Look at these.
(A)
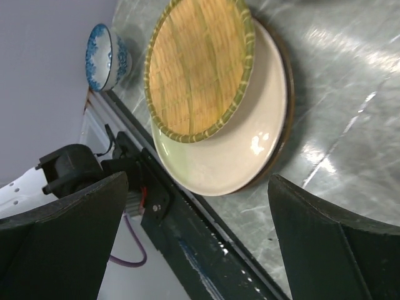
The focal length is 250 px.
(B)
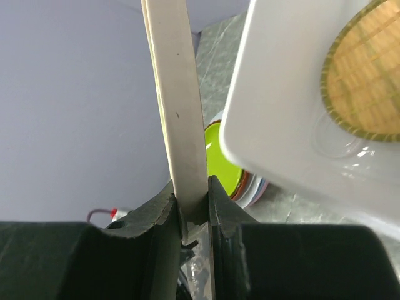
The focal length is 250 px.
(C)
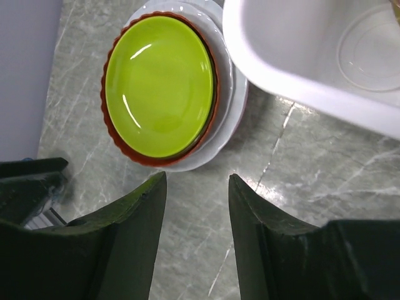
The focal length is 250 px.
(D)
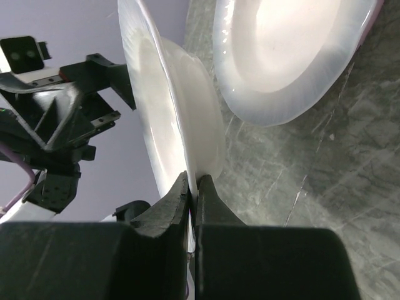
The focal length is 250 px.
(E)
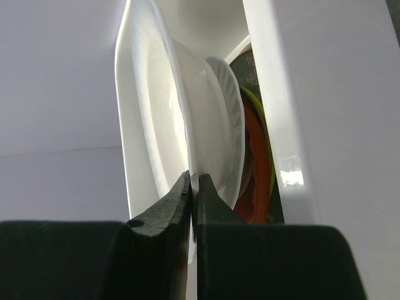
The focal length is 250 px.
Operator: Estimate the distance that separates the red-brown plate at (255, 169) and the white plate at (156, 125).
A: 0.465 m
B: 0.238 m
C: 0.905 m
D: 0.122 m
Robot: D
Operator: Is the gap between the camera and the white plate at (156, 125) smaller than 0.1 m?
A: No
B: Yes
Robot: A
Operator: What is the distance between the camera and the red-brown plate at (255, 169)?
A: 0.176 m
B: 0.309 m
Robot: A
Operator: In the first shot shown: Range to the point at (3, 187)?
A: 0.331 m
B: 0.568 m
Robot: A
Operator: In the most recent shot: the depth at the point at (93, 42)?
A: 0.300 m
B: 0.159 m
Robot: A
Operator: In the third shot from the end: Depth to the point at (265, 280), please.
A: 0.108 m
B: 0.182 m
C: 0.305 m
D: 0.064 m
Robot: D
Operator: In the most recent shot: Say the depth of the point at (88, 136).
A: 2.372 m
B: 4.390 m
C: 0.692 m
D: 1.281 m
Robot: C
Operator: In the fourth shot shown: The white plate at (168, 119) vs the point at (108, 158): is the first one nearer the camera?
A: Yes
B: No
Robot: A
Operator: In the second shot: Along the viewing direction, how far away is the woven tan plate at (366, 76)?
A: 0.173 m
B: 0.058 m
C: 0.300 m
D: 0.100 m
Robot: C
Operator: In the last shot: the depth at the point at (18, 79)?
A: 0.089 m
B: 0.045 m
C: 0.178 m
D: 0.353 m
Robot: D
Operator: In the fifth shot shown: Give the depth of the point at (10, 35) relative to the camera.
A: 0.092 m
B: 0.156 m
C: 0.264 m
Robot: C
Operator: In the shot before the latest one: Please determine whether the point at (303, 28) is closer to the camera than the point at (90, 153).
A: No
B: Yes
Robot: B
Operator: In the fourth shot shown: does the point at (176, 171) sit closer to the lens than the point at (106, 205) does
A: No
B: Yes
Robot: B
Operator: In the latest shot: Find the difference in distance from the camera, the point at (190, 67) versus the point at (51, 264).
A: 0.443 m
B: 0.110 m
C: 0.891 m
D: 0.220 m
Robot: B
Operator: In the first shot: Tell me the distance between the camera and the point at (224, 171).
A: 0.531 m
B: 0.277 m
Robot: B
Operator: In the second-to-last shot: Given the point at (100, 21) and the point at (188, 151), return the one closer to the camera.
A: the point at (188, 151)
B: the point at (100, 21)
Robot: A
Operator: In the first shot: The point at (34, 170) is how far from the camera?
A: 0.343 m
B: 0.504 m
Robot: A
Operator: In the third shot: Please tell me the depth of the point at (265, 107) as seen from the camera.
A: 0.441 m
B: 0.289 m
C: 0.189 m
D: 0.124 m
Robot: B
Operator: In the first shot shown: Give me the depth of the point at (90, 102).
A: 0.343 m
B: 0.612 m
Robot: B
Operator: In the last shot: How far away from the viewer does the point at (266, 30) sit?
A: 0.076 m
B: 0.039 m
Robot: A
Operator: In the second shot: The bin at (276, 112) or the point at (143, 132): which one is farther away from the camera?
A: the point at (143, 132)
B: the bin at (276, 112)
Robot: A
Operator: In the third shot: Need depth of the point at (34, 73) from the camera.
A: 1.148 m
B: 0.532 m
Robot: B
